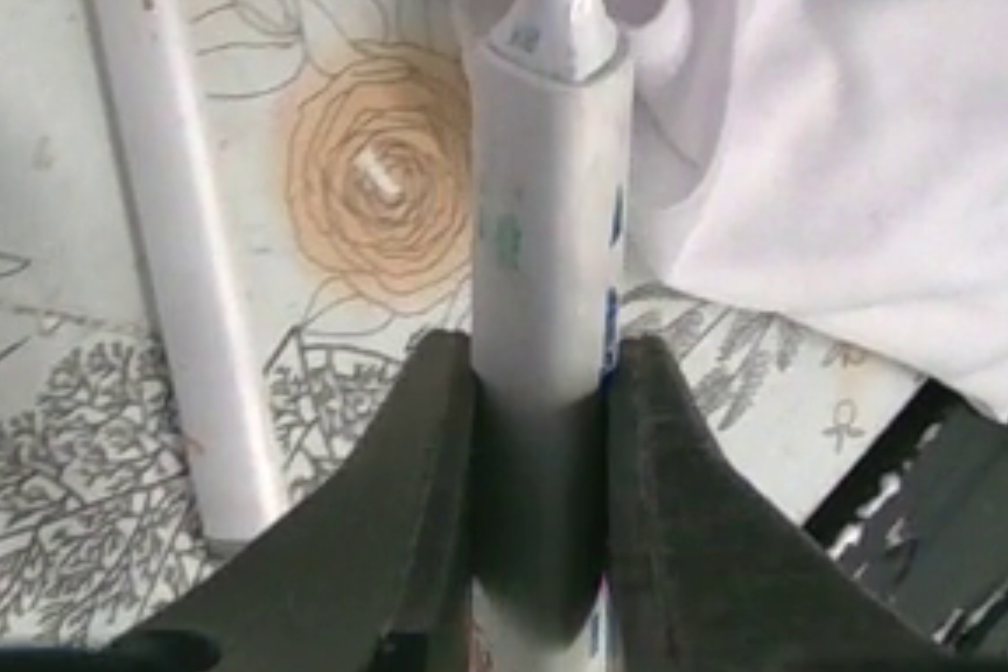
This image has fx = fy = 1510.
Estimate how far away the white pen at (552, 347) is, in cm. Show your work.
Physical size ≈ 1.1 cm
Endpoints: (475, 348), (615, 347)
Apparent size = √((615 − 475)² + (348 − 347)²) = 140 px
Depth = focal length × physical size ÷ apparent size = 1510 × 1.1 ÷ 140 = 11.9 cm
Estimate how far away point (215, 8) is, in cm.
22.1
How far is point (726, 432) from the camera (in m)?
0.283
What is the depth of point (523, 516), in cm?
12.4
